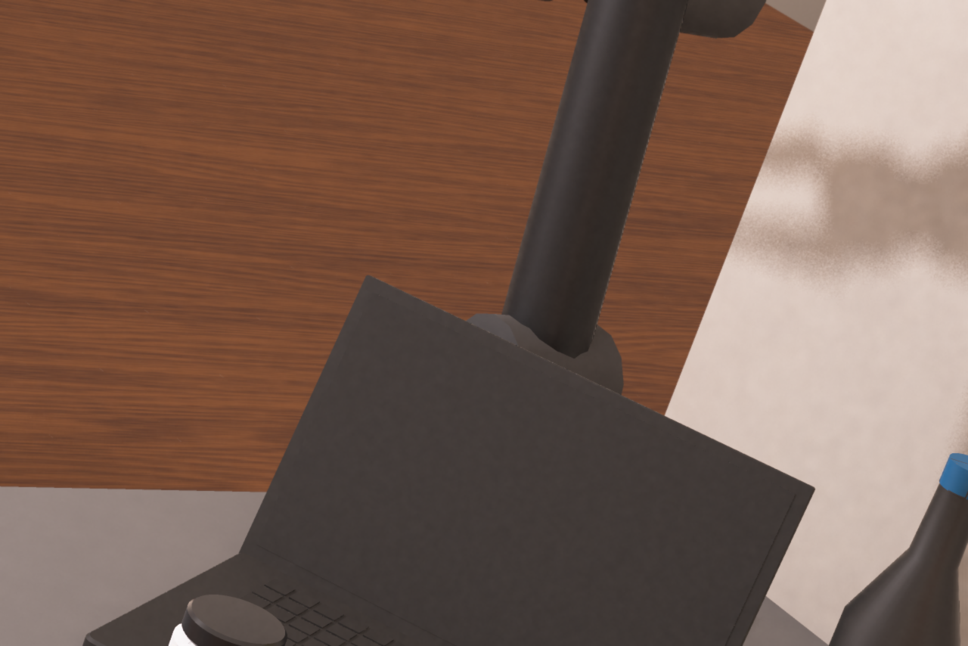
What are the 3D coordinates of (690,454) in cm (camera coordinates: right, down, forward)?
(13.4, 8.5, 219.9)

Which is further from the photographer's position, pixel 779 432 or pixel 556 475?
pixel 779 432

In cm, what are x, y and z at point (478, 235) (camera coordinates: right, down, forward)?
(-0.9, -14.2, 549.6)

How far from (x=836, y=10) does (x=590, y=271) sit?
15.47 inches

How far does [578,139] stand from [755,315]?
39.0cm

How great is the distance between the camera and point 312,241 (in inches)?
203.47

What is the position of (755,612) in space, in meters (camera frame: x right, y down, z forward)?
(0.175, 0.186, 2.180)

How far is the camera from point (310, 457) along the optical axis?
7.442 feet

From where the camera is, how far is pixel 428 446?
7.371ft

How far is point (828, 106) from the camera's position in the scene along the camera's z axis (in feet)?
8.35

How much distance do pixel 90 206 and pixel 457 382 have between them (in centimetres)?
278.1

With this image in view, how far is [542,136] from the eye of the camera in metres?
6.22

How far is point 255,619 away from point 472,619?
0.973 feet

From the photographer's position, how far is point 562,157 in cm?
225.7

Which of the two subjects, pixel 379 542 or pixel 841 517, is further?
pixel 841 517

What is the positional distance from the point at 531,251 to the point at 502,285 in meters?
3.02

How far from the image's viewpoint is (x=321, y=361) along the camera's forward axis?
4680 millimetres

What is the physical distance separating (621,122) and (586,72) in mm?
40

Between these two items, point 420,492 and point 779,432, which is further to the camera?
point 779,432

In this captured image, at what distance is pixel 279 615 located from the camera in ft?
7.21

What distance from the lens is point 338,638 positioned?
219.7 cm
